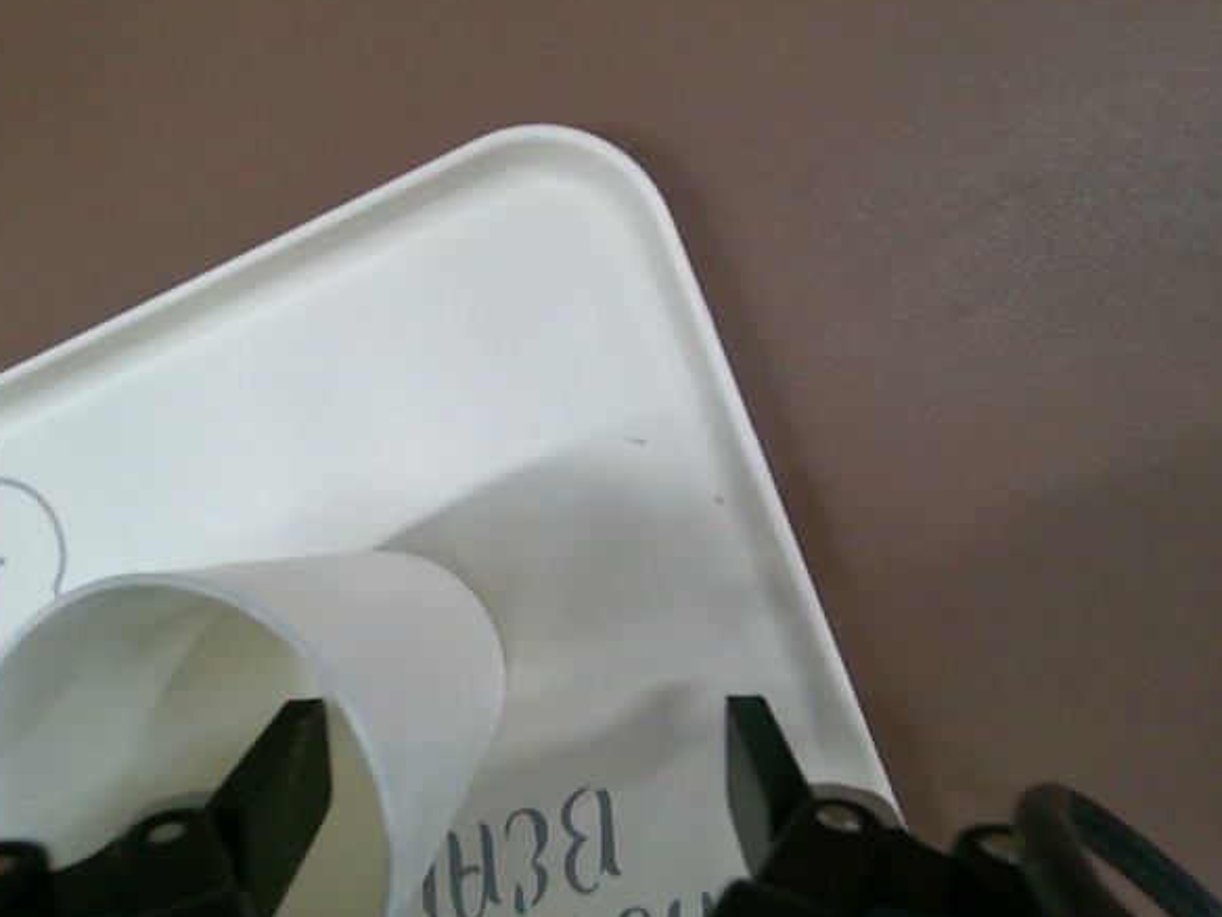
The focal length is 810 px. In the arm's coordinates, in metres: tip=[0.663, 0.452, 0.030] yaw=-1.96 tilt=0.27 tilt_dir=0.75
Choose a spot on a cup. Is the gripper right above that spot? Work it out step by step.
Cup: at (116, 710)
Where the gripper would land: (525, 721)
Error right in the image ≈ -0.075 m
Error up in the image ≈ 0.006 m
Image right, in the arm's axes = (cos(yaw), sin(yaw)) = (cos(-1.96), sin(-1.96)) = (-0.379, -0.925)
Image up, in the arm's axes = (-sin(yaw), cos(yaw)) = (0.925, -0.379)
Move = error right × image right + error up × image up = -0.075 × (-0.379, -0.925) + 0.006 × (0.925, -0.379) = (0.034, 0.067) m
Target = tip + move = (0.663, 0.452) + (0.034, 0.067) = (0.697, 0.519) m
Length of the move = √(0.034² + 0.067²) = 0.075 m
Lined up (within 0.02 m)? 0.075 ≥ 0.02, so no
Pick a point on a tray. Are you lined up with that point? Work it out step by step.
Tray: at (469, 371)
Where the gripper would land: (525, 721)
Error right in the image ≈ -0.022 m
Error up in the image ≈ 0.073 m
Image right, in the arm's axes = (cos(yaw), sin(yaw)) = (cos(-1.96), sin(-1.96)) = (-0.379, -0.925)
Image up, in the arm's axes = (-sin(yaw), cos(yaw)) = (0.925, -0.379)
Move = error right × image right + error up × image up = -0.022 × (-0.379, -0.925) + 0.073 × (0.925, -0.379) = (0.076, -0.007) m
Target = tip + move = (0.663, 0.452) + (0.076, -0.007) = (0.739, 0.445) m
Length of the move = √(0.076² + (-0.007)²) = 0.076 m
Lined up (within 0.02 m)? 0.076 ≥ 0.02, so no
